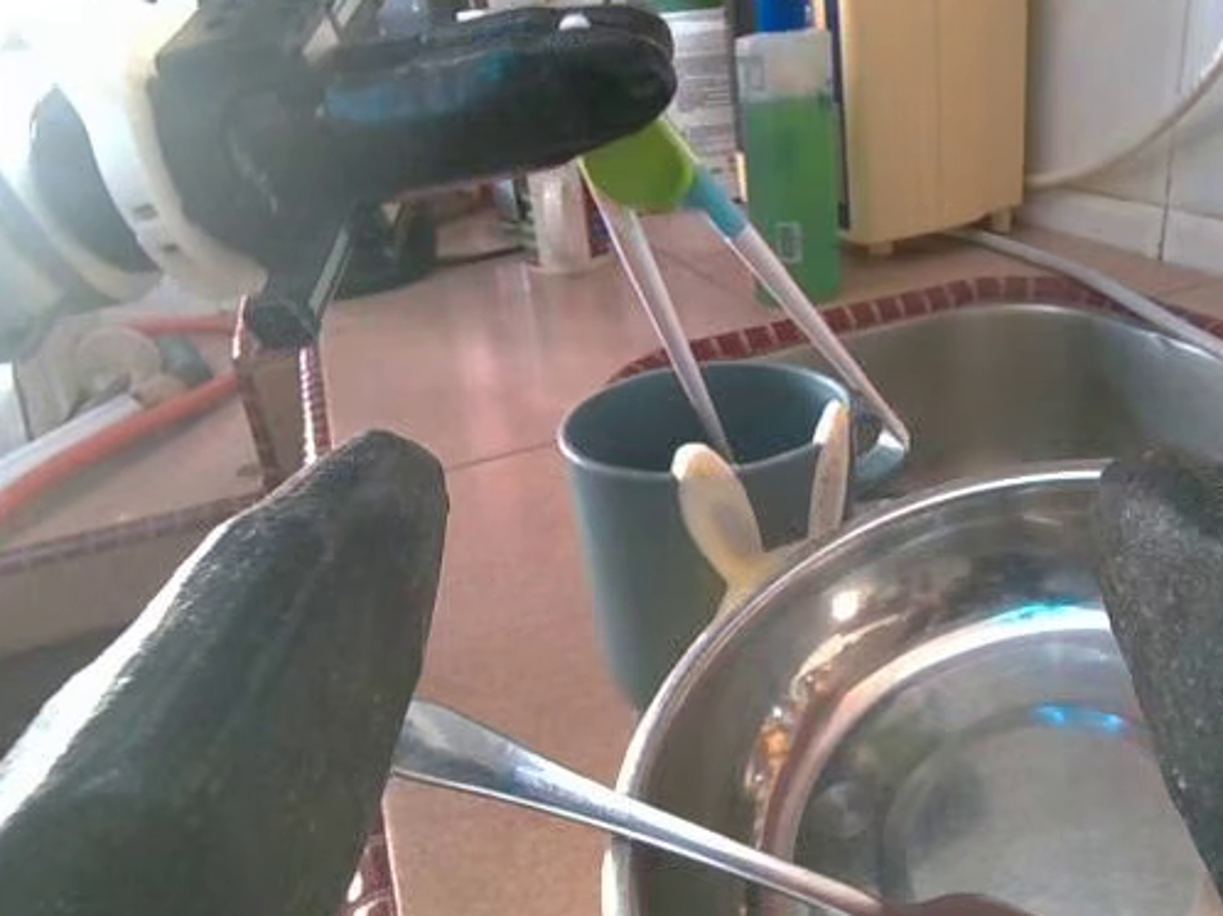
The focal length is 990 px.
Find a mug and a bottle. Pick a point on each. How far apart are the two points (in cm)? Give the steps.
Mug: pixel (654, 585), depth ≈ 26.2 cm
Bottle: pixel (782, 60), depth ≈ 60.8 cm
Offset across the image ≈ 27.5 cm
Depth offset = 60.8 - 26.2 = 34.6 cm
Total distance = √(offset across the image² + depth offset²) = √(27.5² + 34.6²) = 44.2 cm
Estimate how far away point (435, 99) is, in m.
0.21
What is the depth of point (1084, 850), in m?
0.17
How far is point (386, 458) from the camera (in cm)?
8.6
